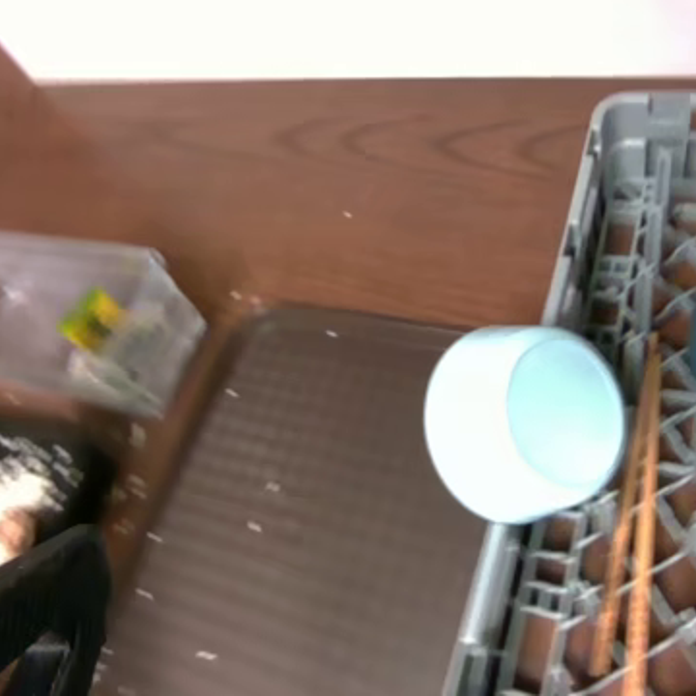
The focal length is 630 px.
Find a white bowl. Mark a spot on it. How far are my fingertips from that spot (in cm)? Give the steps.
Where the fingertips would meet: pixel (420, 575), depth ~ 9.5 cm
White bowl: pixel (524, 408), depth ~ 32.7 cm
Ahead = object depth - fingertip depth = 32.7 - 9.5 = 23.2 cm
Right of the fingertips ~ 5.4 cm
Down from the fingertips ~ -0.1 cm
Total distance = sqrt(ahead**2 + right**2 + down**2) = sqrt(23.2**2 + 5.4**2 + (-0.1)**2) = 23.8 cm
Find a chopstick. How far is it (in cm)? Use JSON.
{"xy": [648, 395], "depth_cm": 45.3}
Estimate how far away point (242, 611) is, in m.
0.469
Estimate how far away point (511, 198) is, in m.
0.604
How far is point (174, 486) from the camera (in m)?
0.539
